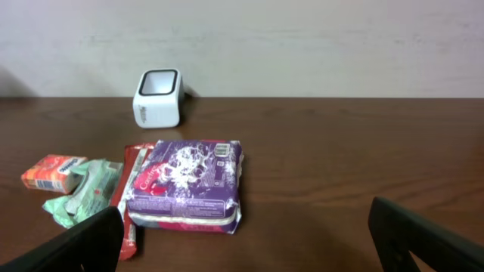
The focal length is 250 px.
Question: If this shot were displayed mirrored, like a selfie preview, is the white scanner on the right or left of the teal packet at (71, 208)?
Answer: Left.

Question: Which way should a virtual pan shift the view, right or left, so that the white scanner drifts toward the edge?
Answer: Right.

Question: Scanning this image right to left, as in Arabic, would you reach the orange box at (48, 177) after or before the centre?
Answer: After.

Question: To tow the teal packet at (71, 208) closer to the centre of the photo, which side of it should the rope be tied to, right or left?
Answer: Right.

